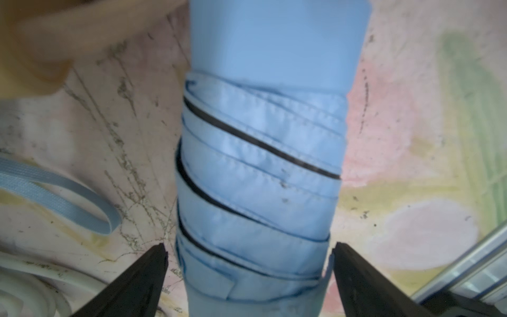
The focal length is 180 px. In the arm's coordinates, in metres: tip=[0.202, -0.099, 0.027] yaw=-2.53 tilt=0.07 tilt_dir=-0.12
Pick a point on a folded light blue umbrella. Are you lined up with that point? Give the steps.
Folded light blue umbrella: pixel (261, 164)
Spot straight below the gripper: (250, 254)
Offset right in the image ~ 0.005 m
Offset up in the image ~ 0.059 m
Image right, in the arm's axes = (cos(yaw), sin(yaw)) = (cos(-2.53), sin(-2.53)) = (-0.819, -0.574)
Image up, in the arm's axes = (-sin(yaw), cos(yaw)) = (0.574, -0.819)
Move = offset right * image right + offset up * image up = 0.005 * (-0.819, -0.574) + 0.059 * (0.574, -0.819) = (0.030, -0.051) m
Target = tip + move = (0.202, -0.099) + (0.030, -0.051) = (0.232, -0.150) m
Distance to move = sqrt(0.030**2 + (-0.051)**2) = 0.059 m
Lined up (within 0.02 m)? 0.059 >= 0.02, so no
